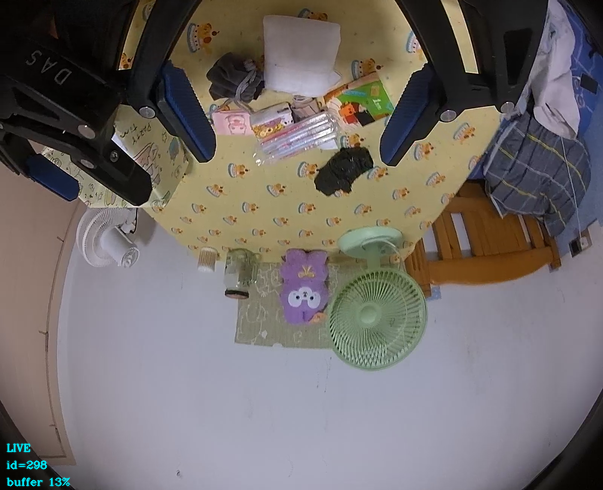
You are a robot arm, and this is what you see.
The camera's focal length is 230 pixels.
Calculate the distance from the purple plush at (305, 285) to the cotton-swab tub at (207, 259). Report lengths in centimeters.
About 30.5 centimetres

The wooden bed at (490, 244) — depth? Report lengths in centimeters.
About 68.2 centimetres

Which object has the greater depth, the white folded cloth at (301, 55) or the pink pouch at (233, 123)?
The pink pouch

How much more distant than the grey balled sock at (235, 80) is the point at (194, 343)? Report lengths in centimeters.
About 45.6 centimetres

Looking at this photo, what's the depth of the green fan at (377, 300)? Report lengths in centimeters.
About 41.1 centimetres

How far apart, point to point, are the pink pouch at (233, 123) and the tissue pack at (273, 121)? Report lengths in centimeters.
About 6.2 centimetres

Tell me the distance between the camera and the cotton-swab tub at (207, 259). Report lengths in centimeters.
About 66.2 centimetres

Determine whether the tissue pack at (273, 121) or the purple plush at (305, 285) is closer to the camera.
The tissue pack

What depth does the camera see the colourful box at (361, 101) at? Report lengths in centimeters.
About 22.6 centimetres

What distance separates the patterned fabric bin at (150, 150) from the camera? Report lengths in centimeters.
About 22.2 centimetres

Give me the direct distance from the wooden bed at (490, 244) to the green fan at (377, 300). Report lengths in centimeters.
About 66.5 centimetres

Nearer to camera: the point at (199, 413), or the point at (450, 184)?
The point at (450, 184)

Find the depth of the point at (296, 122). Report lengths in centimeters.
About 25.7 centimetres

